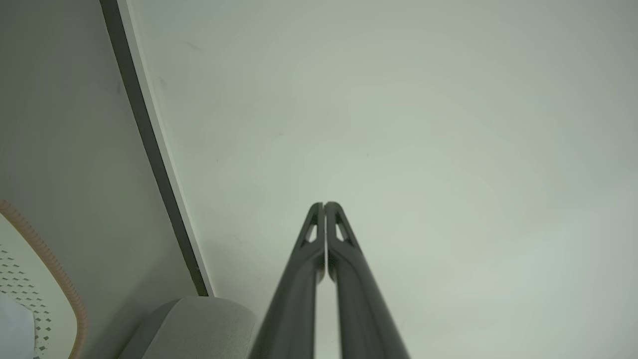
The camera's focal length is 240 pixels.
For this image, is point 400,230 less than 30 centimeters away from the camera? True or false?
False

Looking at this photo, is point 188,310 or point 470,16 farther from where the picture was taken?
point 188,310

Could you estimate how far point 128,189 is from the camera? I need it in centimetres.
60.1

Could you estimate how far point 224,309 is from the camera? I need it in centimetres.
63.8

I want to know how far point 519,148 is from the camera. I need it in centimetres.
61.8

